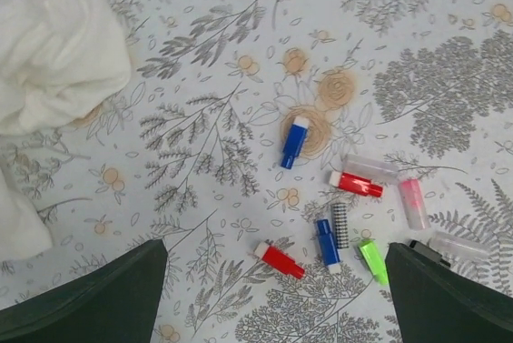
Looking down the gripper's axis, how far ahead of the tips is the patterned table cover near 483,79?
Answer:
About 18.6 centimeters
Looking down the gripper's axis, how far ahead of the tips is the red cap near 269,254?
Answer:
About 7.7 centimeters
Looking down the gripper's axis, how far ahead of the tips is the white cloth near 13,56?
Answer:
About 15.3 centimeters
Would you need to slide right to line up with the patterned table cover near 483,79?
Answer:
Yes
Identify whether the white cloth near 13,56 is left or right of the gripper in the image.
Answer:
Left
